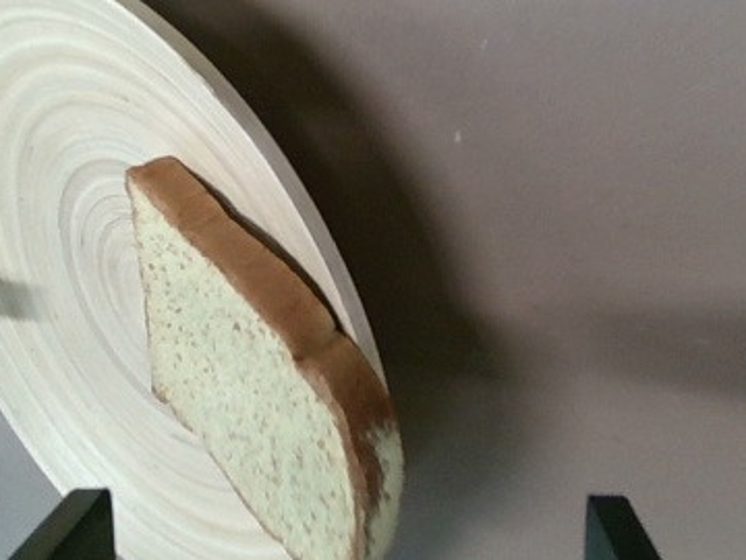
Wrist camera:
Figure out whether the pale round plate at (42, 81) lies left or right of the hand.
Answer:
Left.
Figure out whether the bread at (253, 366) lies left or right of the hand.
Answer:
Left.
Compute the distance along the gripper's forward axis from the finger tips to the bread at (253, 366).
Answer:
Approx. 82 mm.
